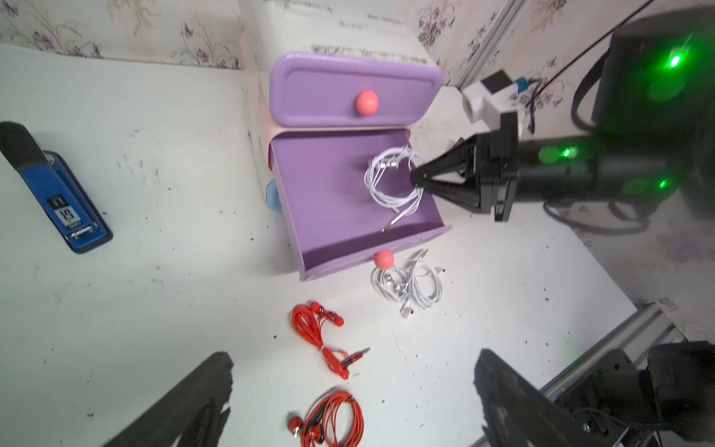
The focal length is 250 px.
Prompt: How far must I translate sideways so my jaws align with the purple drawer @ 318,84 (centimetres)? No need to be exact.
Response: 3 cm left

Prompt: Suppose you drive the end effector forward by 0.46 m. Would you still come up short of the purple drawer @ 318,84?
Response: Nope

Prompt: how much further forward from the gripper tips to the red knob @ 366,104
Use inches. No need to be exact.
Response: 9 in

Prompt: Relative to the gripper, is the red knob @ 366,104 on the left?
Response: Nope

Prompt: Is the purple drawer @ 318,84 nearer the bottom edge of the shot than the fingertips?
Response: Nope

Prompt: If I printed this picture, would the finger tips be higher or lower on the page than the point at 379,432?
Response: Higher

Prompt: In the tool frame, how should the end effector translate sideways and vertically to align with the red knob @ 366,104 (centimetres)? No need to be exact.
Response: 1 cm right / 7 cm up

